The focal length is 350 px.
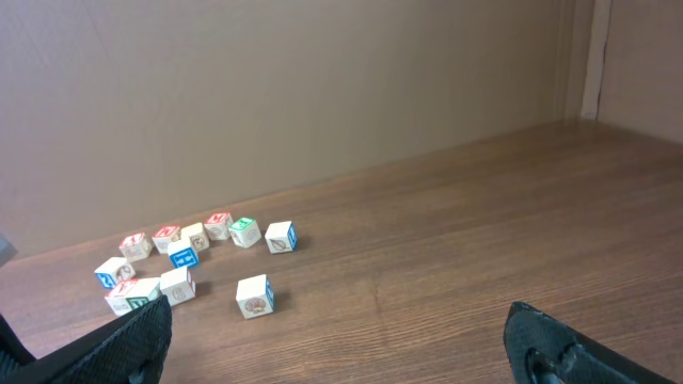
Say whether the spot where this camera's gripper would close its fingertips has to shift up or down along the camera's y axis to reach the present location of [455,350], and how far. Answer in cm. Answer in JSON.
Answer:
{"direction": "down", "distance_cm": 9.4}

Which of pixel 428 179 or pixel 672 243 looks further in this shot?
pixel 428 179

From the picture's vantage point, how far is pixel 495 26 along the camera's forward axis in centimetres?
56.7

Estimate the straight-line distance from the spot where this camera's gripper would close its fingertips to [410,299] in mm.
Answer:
262

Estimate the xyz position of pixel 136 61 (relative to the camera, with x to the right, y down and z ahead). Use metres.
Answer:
(-0.301, -0.194, 0.512)

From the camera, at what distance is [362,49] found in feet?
1.811

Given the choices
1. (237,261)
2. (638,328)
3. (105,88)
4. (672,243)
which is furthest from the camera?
(105,88)

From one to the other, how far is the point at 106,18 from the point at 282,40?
0.246m

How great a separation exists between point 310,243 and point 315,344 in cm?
16.3

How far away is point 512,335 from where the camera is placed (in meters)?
0.091

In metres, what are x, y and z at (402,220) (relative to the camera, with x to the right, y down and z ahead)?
(0.086, 0.039, 0.463)

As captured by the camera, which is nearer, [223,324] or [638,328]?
[638,328]

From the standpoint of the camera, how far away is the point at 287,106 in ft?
1.878

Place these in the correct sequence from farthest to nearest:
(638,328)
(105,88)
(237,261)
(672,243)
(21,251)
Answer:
(21,251)
(105,88)
(237,261)
(672,243)
(638,328)

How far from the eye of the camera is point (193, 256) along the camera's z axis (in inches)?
18.40

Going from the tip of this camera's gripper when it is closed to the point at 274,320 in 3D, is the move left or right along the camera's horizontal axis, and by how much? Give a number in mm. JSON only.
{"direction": "left", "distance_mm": 64}

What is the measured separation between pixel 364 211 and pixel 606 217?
289 millimetres

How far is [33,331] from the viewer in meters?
0.417

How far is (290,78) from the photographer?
21.81 inches

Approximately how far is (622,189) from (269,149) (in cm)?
50.7

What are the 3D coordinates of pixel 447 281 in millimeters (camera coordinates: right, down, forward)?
(110, 91, 348)

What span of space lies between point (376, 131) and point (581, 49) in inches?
15.30

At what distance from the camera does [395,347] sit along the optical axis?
0.959 feet

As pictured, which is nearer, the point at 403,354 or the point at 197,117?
the point at 403,354

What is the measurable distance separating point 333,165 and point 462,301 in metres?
0.364

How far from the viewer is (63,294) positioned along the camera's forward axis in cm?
47.8

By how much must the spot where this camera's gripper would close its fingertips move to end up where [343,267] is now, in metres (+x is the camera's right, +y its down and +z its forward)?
(0.006, 0.054, 0.307)
